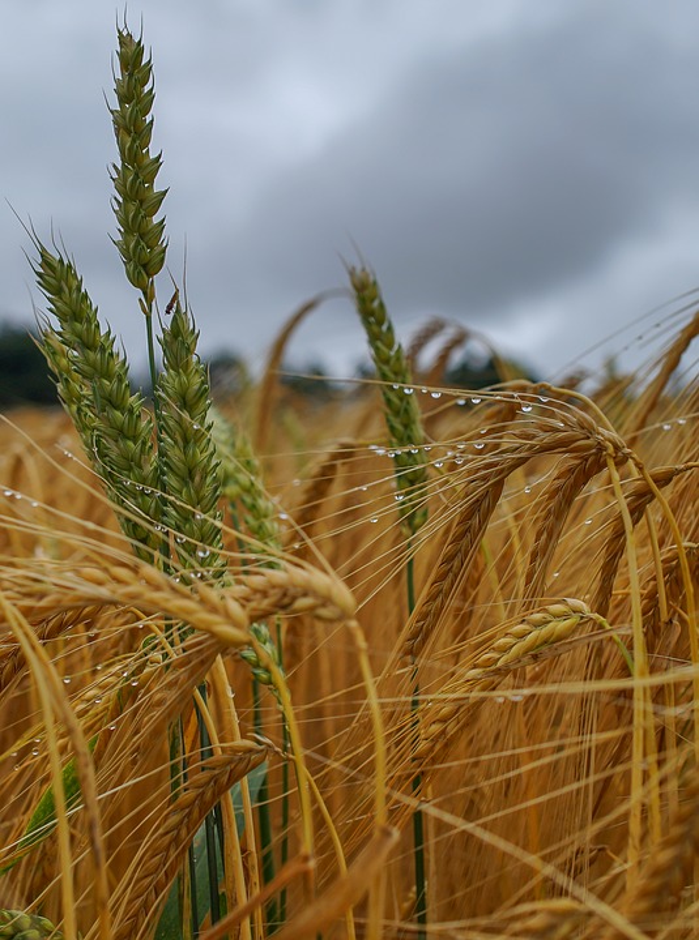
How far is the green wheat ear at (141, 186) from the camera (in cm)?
24.7
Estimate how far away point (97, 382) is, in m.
0.24
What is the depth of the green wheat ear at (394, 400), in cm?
45.2
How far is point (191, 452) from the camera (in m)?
0.24
